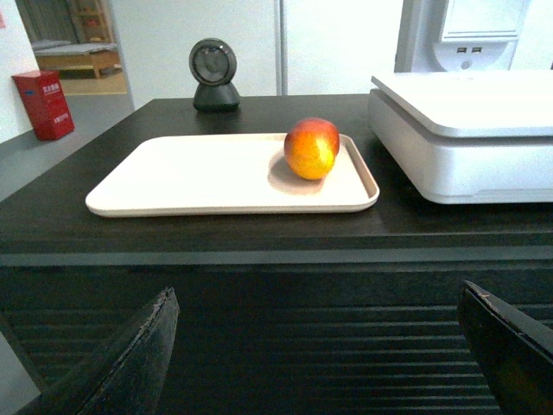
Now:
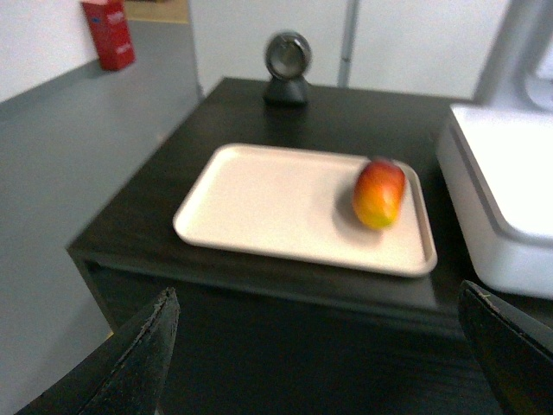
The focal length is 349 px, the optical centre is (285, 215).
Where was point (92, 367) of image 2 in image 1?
on the gripper
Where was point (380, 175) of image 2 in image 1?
[310, 125]
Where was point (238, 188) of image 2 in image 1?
[165, 170]
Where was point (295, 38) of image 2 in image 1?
[218, 43]
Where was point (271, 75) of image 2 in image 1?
[199, 82]
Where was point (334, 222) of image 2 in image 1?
[270, 181]
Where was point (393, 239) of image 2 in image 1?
[335, 187]
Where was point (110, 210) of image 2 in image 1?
[11, 203]
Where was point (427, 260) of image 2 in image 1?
[371, 197]
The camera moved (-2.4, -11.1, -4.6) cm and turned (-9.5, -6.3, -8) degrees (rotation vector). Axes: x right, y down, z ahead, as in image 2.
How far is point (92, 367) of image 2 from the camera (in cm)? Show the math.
In image 1: it moves with the camera, so can't triangulate
Estimated depth ~ 6.9 cm
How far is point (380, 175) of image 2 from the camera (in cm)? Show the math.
In image 1: (310, 125)
Lens distortion: small
With the camera's turn undone = (310, 125) rotated by (9.5, 6.3, 8) degrees = (369, 66)
Parallax in y = 66 - 175 = -109 px
Pixels from centre = 66 - 215 = -149 px
Depth = (focal length * move down - pixels from centre * move ahead) / parallax = (349 * (-11.1) - (-149) * (-4.6)) / (-109) = (-3873.9 - 685.4) / (-109) = -4559.3 / (-109) = 41.8 cm
